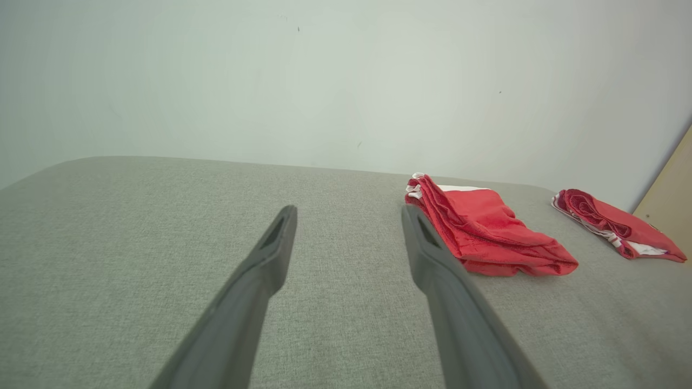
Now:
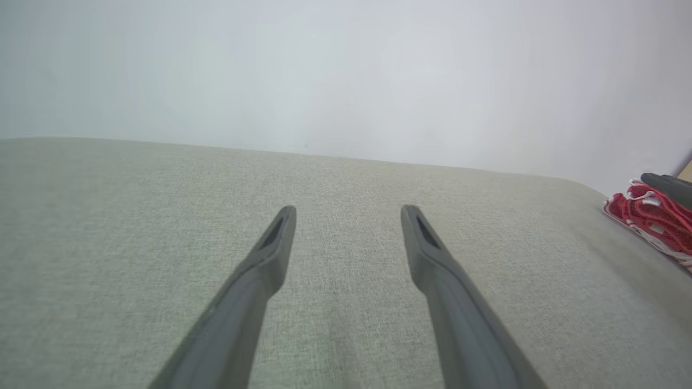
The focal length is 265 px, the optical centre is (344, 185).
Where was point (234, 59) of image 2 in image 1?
[256, 96]
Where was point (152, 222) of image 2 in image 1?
[216, 202]
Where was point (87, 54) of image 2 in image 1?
[143, 93]
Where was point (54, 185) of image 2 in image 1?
[146, 182]
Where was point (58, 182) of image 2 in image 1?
[147, 181]
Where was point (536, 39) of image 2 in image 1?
[497, 73]
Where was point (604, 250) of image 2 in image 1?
[536, 229]
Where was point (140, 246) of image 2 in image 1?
[213, 214]
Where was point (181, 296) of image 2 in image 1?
[243, 237]
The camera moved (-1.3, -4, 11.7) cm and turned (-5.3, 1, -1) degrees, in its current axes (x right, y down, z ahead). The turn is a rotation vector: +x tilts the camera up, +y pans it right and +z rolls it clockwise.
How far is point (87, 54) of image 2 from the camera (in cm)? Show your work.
In image 1: (143, 93)
Lens distortion: too large to triangulate
Depth by eye ≈ 42.8 cm
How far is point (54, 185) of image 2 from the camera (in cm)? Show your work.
In image 1: (146, 182)
Lens distortion: too large to triangulate
Depth by eye ≈ 21.8 cm
